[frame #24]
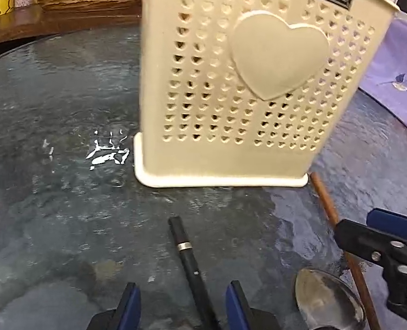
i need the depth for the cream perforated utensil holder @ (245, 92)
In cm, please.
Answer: 15.0 cm
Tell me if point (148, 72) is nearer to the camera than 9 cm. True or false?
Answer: false
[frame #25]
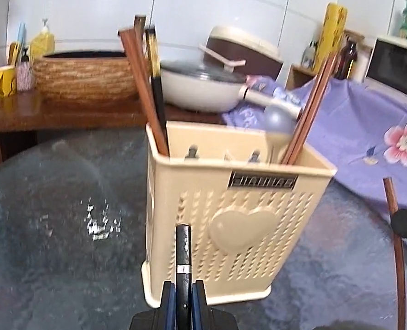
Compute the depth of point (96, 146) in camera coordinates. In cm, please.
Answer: 53.1 cm
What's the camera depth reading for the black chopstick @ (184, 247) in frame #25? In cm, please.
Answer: 12.3 cm
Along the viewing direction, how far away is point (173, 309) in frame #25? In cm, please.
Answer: 9.4 cm
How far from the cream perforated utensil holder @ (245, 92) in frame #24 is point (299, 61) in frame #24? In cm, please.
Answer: 3.5 cm
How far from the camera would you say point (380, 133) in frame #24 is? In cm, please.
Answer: 35.9 cm
